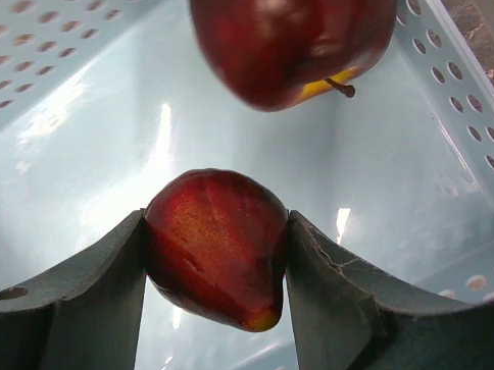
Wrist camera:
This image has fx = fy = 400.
In a swap of the dark maroon apple and the dark red fruit at (x=216, y=251), is the dark maroon apple's trip across the image toward the left or right? -> left
Which has less clearance from the photo's bottom edge, the dark maroon apple or the dark red fruit at (x=216, y=251)? -> the dark red fruit
Suppose the frame gets spun around a half turn. Would the dark maroon apple then be to the left or right of the dark red fruit at (x=216, y=251)? -> left
